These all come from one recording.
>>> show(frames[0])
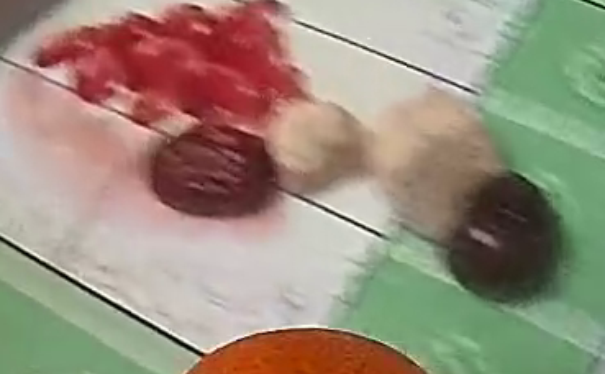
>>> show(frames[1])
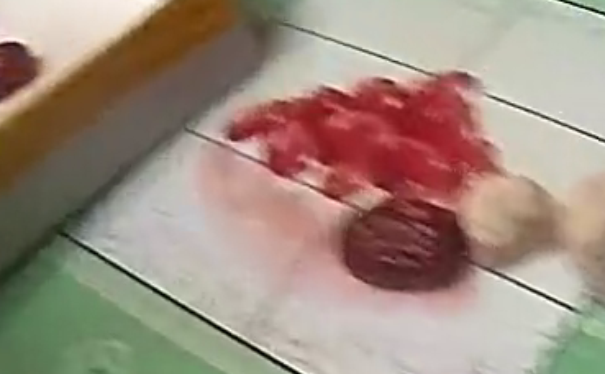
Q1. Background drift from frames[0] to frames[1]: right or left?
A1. right

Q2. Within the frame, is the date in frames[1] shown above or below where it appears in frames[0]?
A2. below

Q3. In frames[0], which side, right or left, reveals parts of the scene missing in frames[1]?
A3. right

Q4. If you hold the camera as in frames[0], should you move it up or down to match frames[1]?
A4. up

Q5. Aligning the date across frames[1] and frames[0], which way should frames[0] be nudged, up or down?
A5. down

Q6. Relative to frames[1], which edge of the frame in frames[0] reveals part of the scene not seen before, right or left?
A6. right

